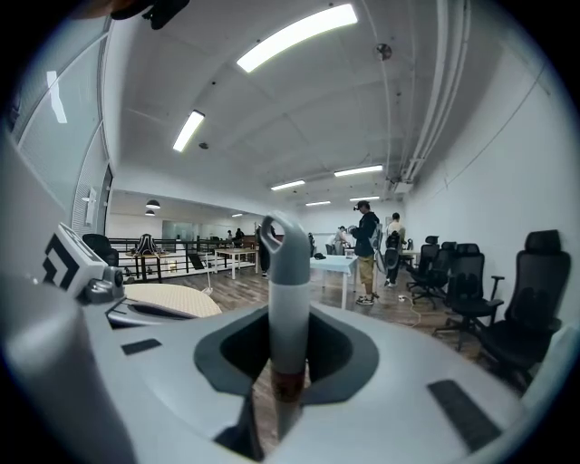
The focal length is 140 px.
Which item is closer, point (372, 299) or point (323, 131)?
point (372, 299)

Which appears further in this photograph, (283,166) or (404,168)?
(283,166)

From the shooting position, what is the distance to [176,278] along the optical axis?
2814 millimetres

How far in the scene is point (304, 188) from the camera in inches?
229.64

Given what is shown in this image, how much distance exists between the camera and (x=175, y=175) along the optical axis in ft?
9.138

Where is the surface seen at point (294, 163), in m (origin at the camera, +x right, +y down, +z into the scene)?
(0.105, -2.336, 4.180)

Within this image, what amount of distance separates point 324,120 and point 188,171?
12.144 ft

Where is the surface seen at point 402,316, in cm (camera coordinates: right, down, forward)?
(159.5, 116.7, 145.2)

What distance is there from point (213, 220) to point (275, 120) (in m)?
4.847

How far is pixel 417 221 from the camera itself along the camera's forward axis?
3657 mm

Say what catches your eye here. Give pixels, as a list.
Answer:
- handle (288, 299)

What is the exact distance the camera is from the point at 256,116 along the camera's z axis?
238.5cm

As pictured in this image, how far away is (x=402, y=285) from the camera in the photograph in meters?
2.674

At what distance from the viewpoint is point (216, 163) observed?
12.249 ft

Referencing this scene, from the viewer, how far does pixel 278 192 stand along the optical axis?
6.170 meters

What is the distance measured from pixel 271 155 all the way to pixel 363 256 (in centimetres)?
370.0

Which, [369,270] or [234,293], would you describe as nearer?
[369,270]

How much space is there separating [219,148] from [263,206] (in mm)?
2804
